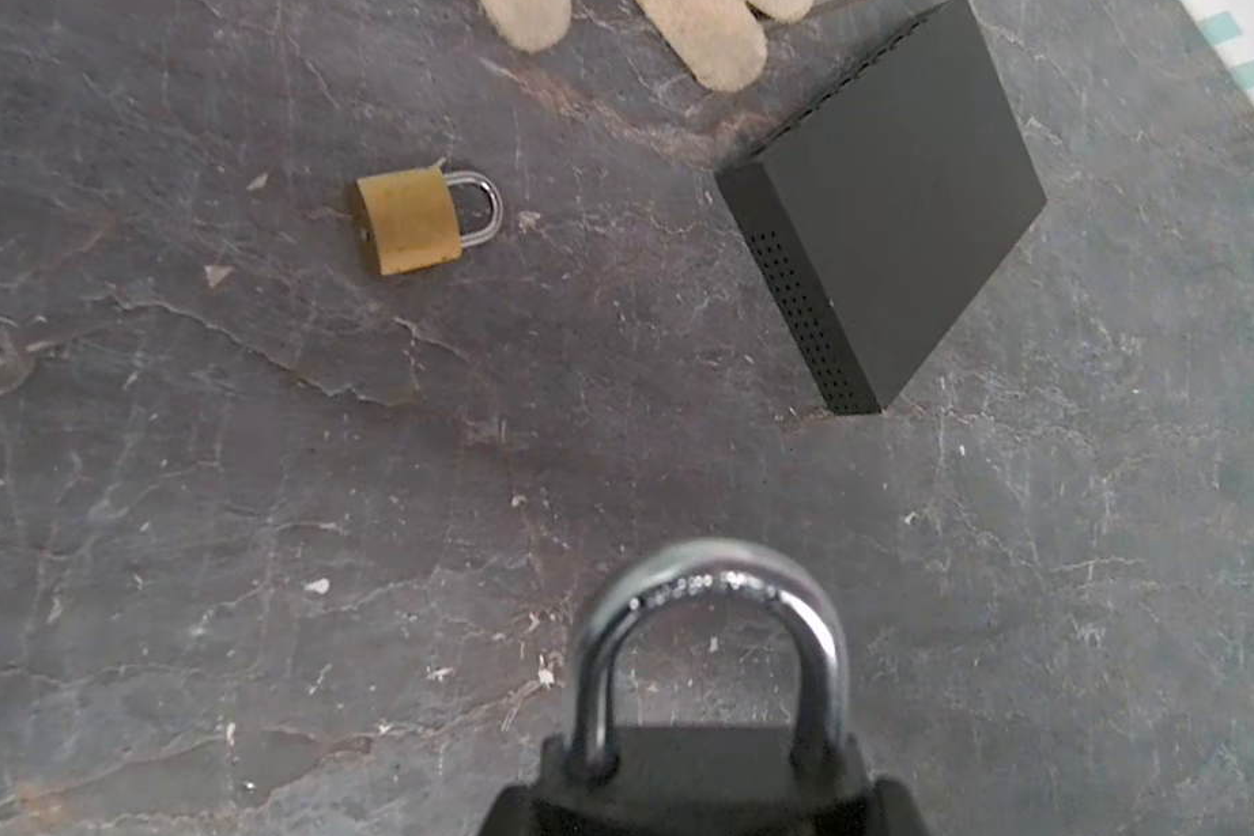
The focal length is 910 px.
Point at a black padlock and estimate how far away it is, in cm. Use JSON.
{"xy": [702, 823], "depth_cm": 8.1}
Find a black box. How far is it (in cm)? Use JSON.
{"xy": [883, 200], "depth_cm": 35.0}
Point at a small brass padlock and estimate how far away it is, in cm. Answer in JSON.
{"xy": [412, 234], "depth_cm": 24.3}
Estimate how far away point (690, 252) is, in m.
0.32
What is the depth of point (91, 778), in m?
0.20
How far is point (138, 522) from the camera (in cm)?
20.5
